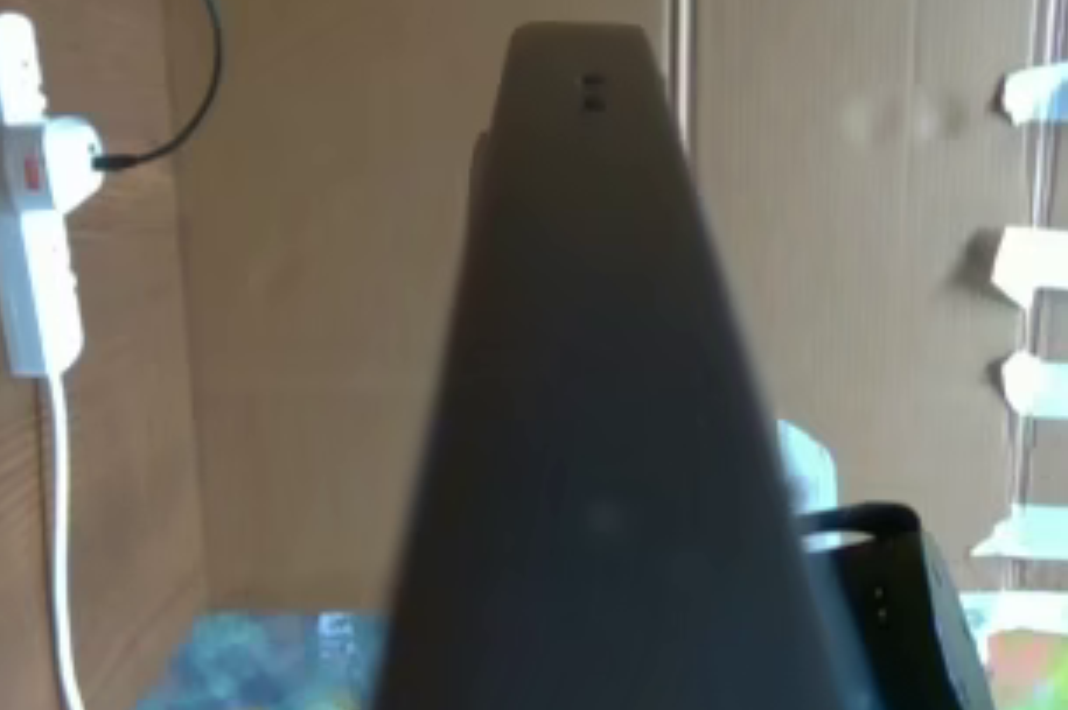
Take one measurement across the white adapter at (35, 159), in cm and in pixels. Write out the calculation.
True span ≈ 20.7 cm
Edges: (8, 10), (73, 357)
Span in pixels = sqrt((73 - 8)^2 + (357 - 10)^2) = 353 px
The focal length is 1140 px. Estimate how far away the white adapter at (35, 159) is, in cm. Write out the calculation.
Depth = focal length * true span / span in pixels = 1140 * 20.7 / 353 = 66.8 cm
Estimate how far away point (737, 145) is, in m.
0.98
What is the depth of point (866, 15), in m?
0.96
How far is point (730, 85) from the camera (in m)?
0.97
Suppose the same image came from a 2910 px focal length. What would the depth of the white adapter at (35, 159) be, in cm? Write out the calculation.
Depth = focal length * true span / span in pixels = 2910 * 20.7 / 353 = 170.6 cm
